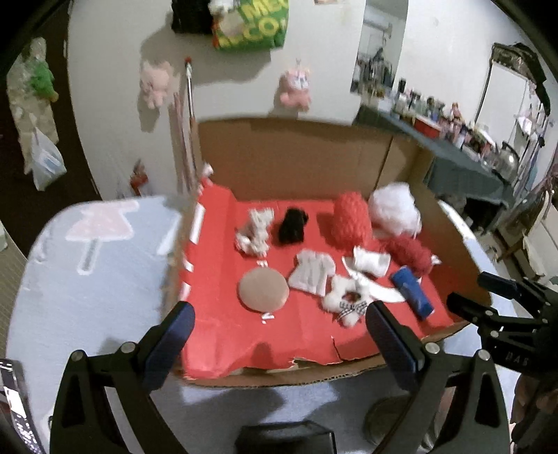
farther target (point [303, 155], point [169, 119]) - point [169, 119]
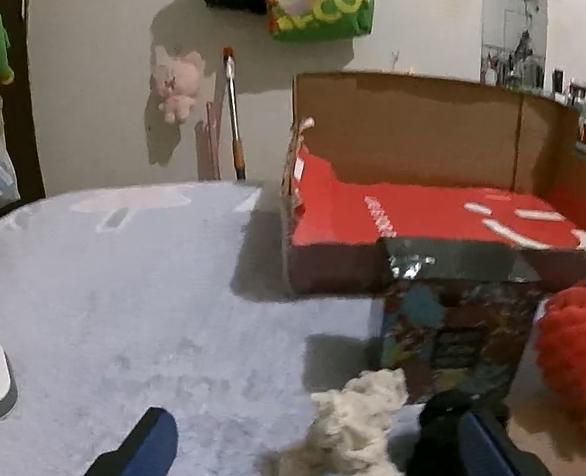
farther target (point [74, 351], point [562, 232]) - point [562, 232]
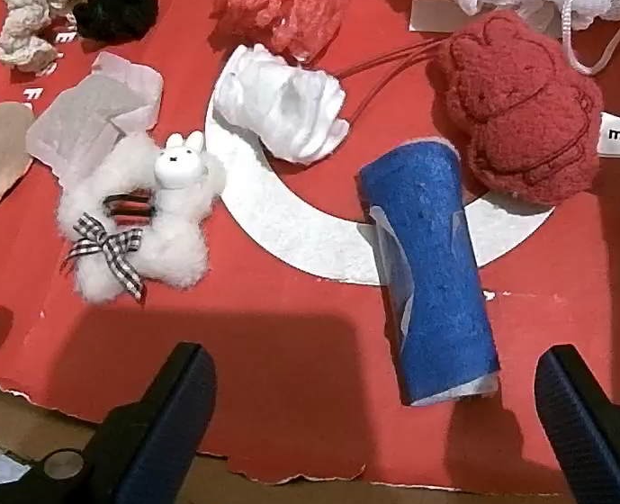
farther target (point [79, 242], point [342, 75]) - point [342, 75]
